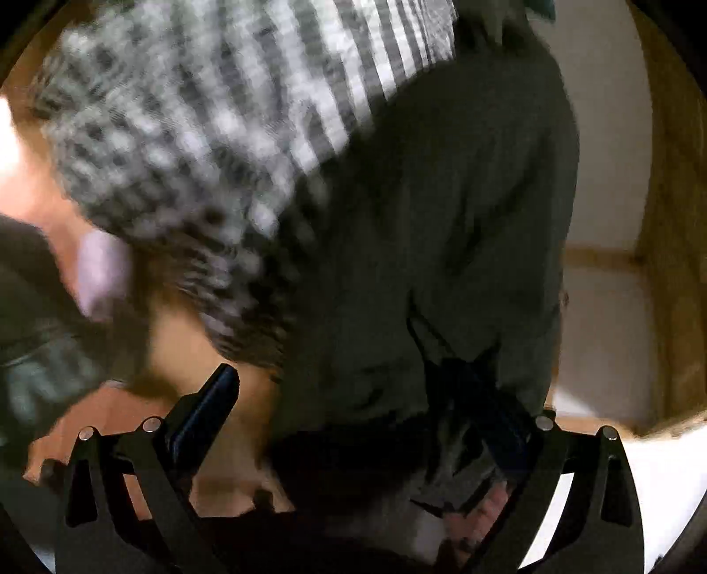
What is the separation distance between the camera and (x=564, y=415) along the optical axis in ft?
3.219

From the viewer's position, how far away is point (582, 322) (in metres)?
1.099

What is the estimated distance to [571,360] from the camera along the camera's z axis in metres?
1.073

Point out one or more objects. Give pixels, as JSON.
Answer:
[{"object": "wooden post", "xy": [672, 265]}, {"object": "black-and-white checked bedsheet", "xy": [199, 132]}, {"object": "large dark grey-green garment", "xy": [442, 220]}]

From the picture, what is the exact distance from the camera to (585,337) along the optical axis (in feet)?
3.482
